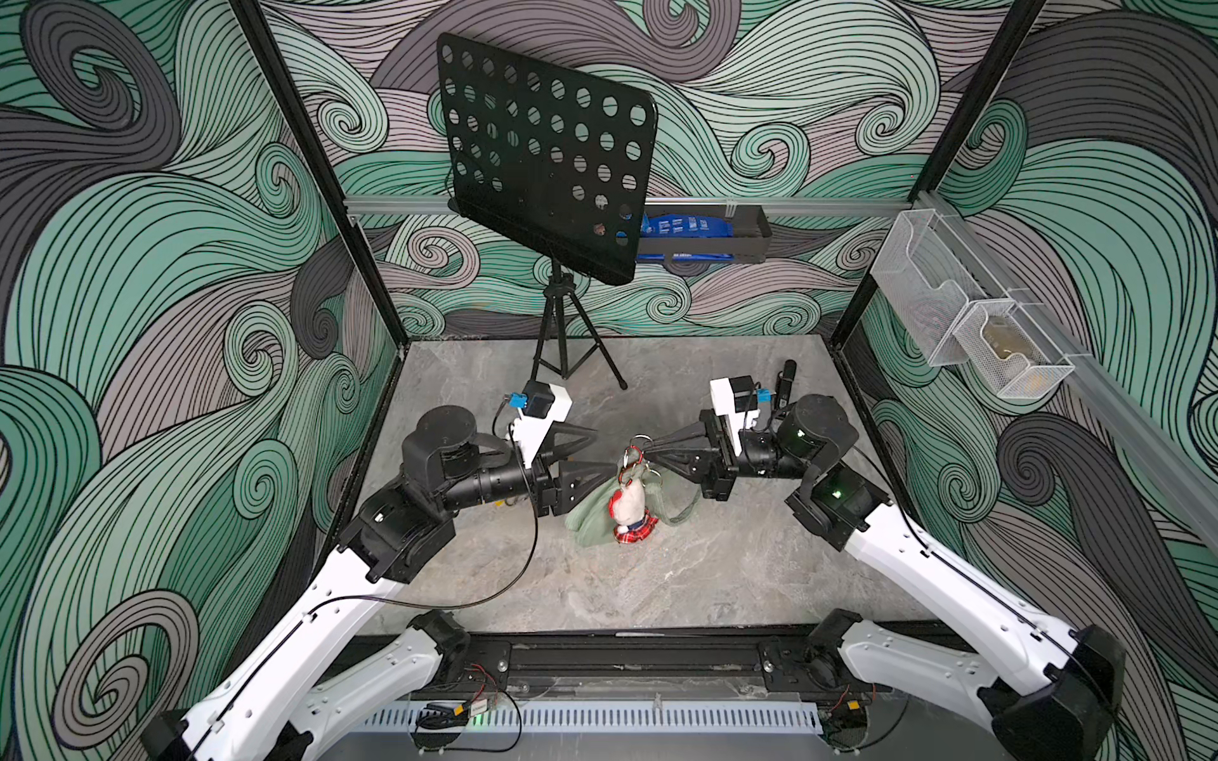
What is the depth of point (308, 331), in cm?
88.8
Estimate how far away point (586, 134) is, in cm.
63.4
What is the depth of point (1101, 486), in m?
0.62
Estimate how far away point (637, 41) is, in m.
0.77
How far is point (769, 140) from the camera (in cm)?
88.6
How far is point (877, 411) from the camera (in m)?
1.11
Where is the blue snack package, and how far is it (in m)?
(666, 225), 0.937 m
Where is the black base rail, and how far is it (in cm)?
(720, 662), 75.9 cm
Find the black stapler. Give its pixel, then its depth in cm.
(786, 377), 110.4 cm
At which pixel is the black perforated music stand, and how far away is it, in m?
(560, 161), 0.681 m
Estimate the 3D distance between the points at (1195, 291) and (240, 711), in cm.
105.4
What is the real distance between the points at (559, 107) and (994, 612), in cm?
74.1
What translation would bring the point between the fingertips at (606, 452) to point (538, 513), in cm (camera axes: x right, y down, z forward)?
-7.6, 5.9, -5.6
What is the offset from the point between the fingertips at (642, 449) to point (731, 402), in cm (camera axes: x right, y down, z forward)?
8.9, -6.3, -7.4
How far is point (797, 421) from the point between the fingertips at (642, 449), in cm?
18.1
